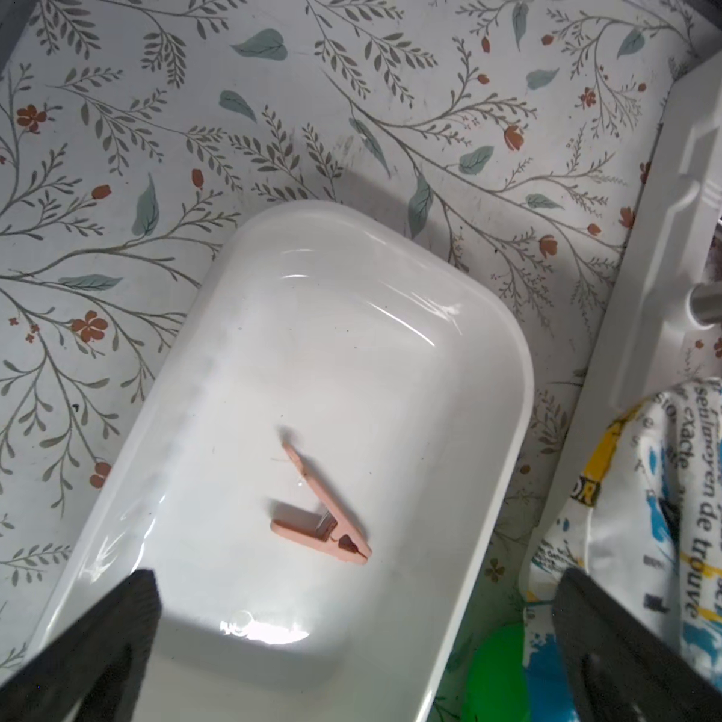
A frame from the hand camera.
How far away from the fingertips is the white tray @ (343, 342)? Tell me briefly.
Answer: Measured at the fingertips, my distance to the white tray @ (343, 342) is 16 centimetres.
